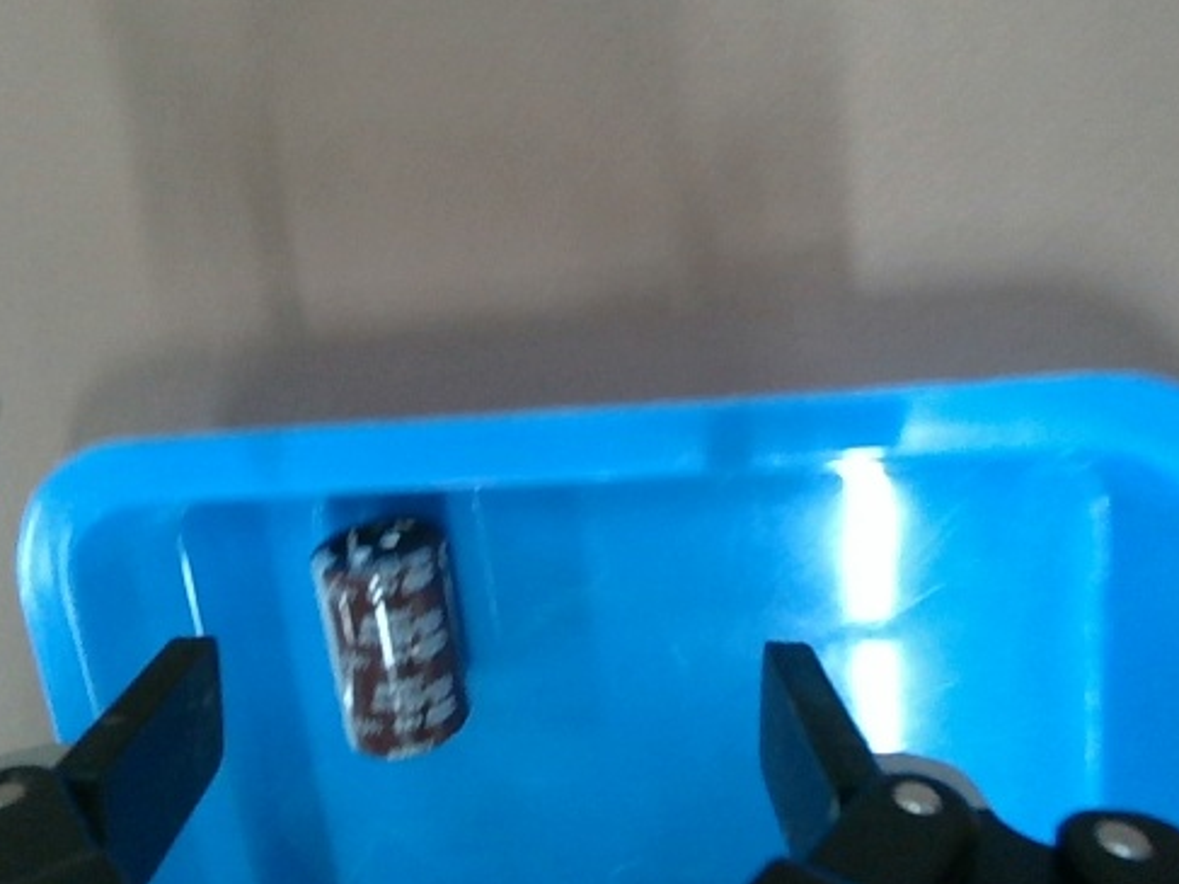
Looking at this photo, what's the depth of the dark brown capacitor (millimetres)?
Answer: 204 millimetres
What's the actual width across the dark brown capacitor (millimetres)?
Answer: 28 millimetres
wondering how long the dark brown capacitor is
Give it in millimetres.
Answer: 53 millimetres
